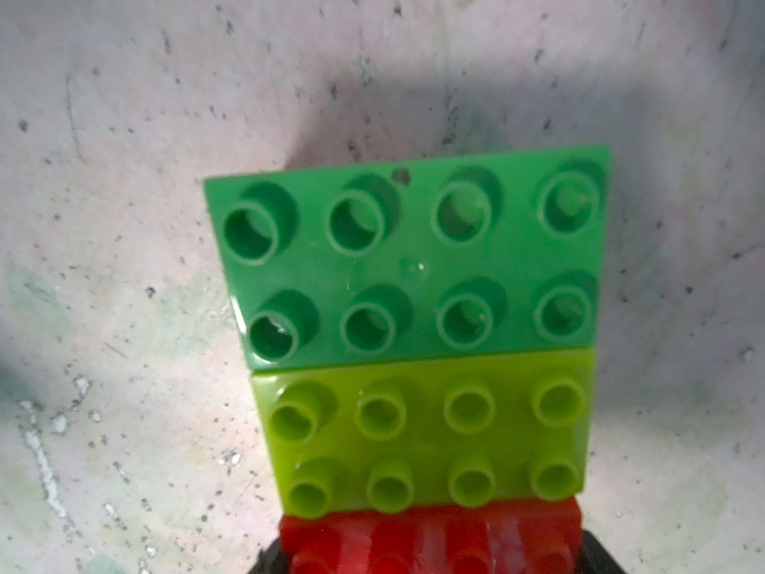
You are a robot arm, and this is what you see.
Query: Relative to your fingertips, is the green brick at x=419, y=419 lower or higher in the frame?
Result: Higher.
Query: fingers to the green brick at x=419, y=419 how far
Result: Around 43 millimeters.
